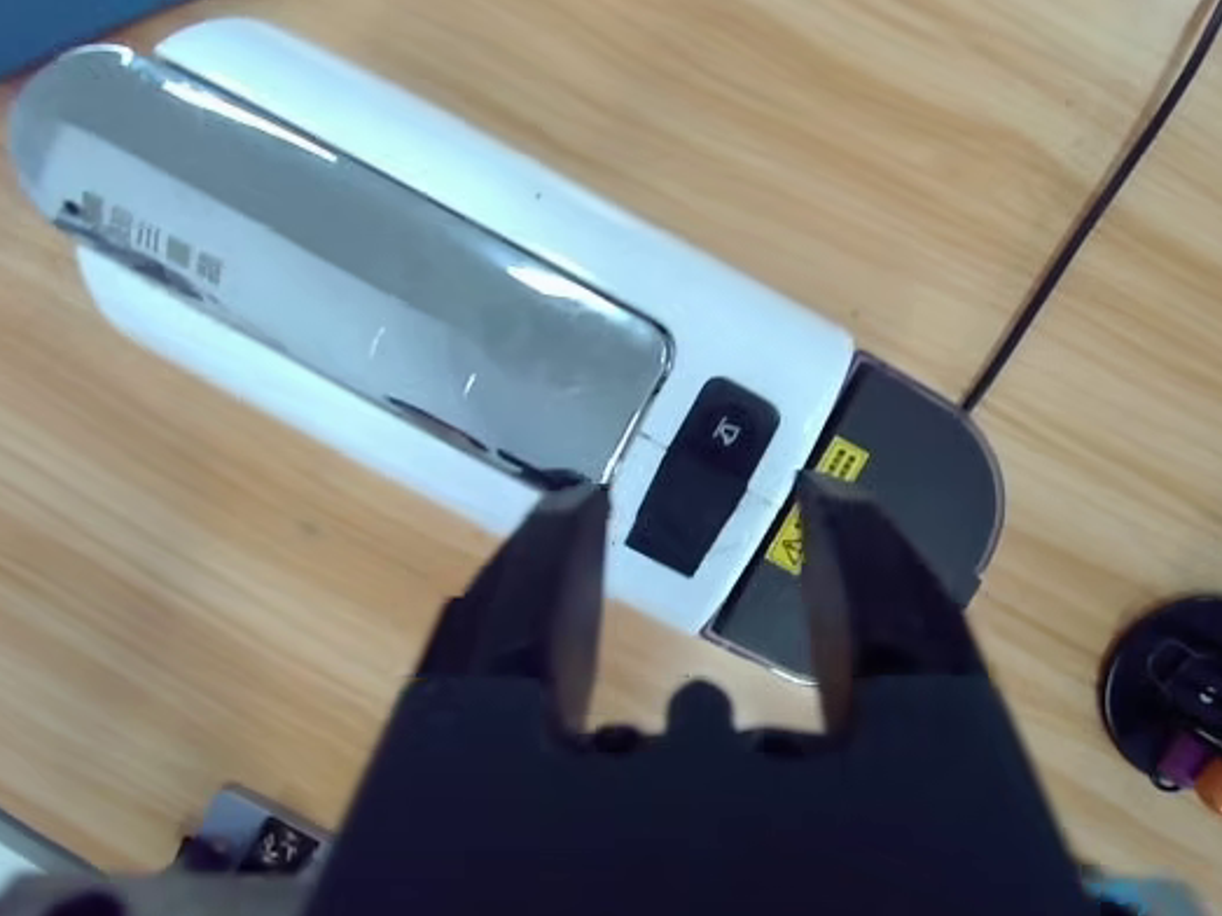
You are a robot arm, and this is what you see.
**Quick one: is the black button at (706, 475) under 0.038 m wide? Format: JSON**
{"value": true}

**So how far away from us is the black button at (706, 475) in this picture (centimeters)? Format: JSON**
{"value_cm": 16.6}

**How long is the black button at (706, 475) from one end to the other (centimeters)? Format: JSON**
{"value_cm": 4.7}

